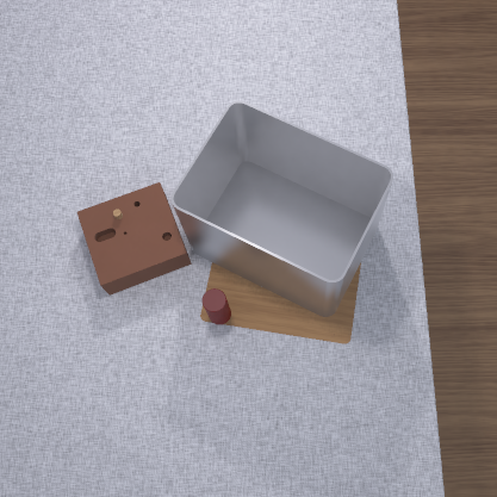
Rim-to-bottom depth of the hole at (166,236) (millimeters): 15 millimeters
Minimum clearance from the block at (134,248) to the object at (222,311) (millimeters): 83 millimeters
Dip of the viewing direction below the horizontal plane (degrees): 70°
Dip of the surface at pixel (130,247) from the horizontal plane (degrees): 0°
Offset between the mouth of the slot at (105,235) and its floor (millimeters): 17 millimeters
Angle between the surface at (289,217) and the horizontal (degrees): 0°
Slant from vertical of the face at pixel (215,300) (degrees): 90°
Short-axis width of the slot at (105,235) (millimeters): 18 millimeters
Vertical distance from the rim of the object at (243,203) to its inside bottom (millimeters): 194 millimeters
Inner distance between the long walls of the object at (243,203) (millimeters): 195 millimeters
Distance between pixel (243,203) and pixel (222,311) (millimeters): 227 millimeters
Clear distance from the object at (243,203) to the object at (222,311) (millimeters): 54 millimeters
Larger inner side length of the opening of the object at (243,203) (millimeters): 271 millimeters
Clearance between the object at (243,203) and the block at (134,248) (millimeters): 9 millimeters
